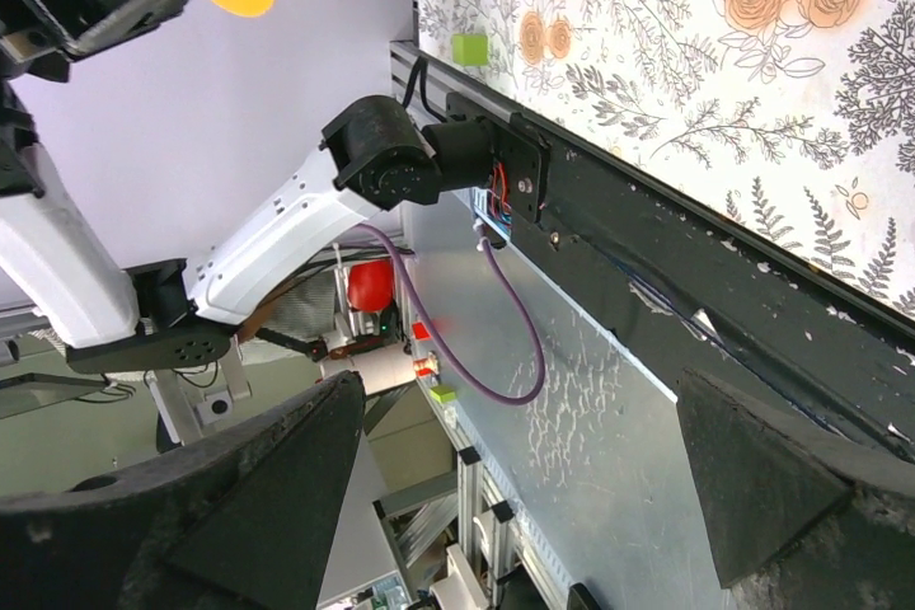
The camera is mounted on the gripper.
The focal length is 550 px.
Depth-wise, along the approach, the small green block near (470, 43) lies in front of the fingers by 430mm.
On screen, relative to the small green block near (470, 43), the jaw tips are lower.
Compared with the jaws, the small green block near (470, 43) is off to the left.
